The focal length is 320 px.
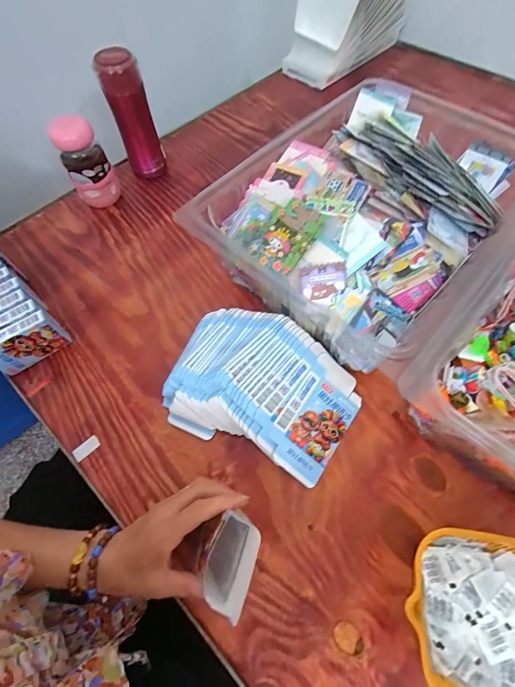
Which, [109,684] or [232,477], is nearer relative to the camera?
[109,684]

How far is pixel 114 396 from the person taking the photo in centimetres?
43.7

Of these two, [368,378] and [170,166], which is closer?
[368,378]

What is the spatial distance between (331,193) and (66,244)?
1.534ft

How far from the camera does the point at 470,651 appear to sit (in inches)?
11.23

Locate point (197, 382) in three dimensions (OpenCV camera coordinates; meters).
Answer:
(-0.075, 0.049, 0.396)

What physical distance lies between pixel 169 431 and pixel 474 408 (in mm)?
364

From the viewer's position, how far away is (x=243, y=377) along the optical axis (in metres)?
0.393

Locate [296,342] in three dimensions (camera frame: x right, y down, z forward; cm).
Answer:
(5.2, -0.2, 41.6)

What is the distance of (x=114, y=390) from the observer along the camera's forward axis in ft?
1.443

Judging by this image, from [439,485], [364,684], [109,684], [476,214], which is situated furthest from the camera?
[476,214]

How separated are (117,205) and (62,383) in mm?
363

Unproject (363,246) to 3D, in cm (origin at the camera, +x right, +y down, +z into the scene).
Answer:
(13.4, -12.1, 39.7)

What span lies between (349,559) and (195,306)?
1.263 feet

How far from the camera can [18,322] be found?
410 mm

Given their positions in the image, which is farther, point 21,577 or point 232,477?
point 232,477

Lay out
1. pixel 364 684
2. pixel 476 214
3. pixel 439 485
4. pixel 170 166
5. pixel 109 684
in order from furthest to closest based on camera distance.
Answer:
pixel 170 166 → pixel 476 214 → pixel 439 485 → pixel 364 684 → pixel 109 684

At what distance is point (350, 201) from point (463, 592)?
436 millimetres

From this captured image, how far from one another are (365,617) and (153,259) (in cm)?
56.1

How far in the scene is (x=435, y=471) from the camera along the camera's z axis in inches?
14.96

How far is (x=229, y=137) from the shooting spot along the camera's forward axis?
697 mm

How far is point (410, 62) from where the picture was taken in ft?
2.848

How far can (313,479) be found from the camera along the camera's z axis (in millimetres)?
380
